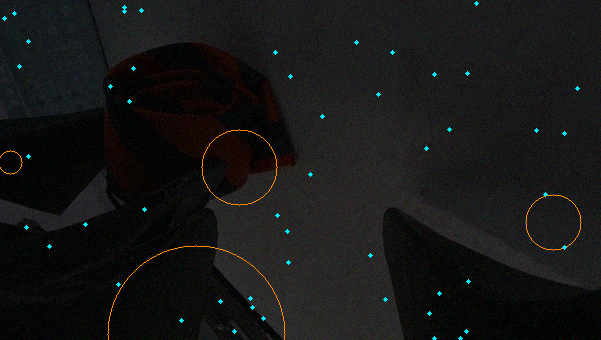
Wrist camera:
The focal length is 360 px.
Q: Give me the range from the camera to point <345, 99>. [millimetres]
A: 163 millimeters
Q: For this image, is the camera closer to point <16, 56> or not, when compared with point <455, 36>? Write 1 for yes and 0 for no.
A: 0
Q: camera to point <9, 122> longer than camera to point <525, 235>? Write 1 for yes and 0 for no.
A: 1
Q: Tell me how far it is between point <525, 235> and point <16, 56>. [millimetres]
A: 394 millimeters
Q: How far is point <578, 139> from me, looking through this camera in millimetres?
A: 105 millimeters
